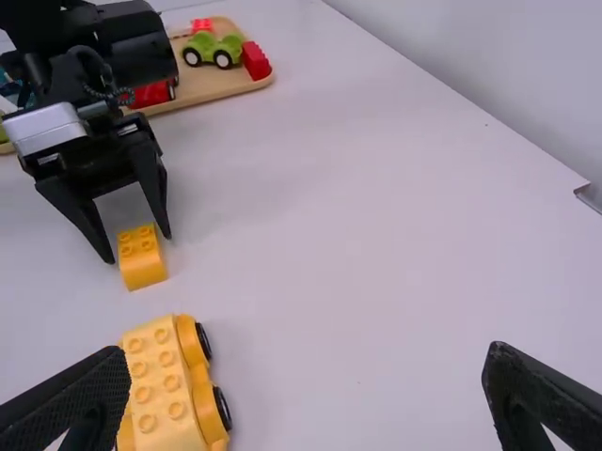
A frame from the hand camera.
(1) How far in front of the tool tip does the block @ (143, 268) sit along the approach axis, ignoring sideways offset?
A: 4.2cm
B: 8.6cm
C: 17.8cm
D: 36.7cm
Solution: C
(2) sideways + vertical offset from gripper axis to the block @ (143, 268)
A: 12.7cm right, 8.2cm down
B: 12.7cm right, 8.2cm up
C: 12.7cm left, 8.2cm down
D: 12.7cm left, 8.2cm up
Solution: C
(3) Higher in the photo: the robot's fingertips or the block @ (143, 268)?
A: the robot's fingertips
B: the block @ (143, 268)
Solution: B
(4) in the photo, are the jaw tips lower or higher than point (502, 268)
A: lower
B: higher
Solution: A
